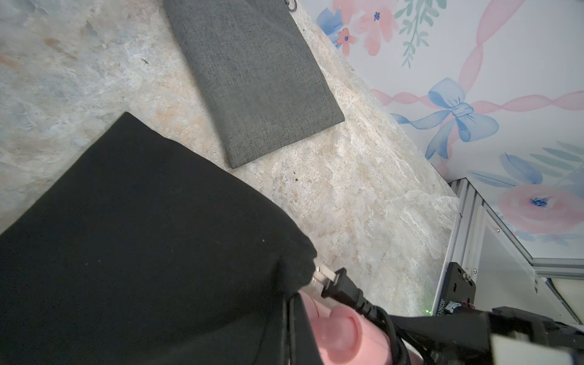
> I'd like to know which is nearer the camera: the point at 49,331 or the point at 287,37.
The point at 49,331.
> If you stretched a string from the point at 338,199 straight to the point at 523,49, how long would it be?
13.7 inches.
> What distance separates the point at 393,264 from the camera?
13.2 inches.
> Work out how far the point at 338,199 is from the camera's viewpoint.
12.6 inches.
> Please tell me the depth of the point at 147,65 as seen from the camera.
9.7 inches.
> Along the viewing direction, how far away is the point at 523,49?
12.1 inches.
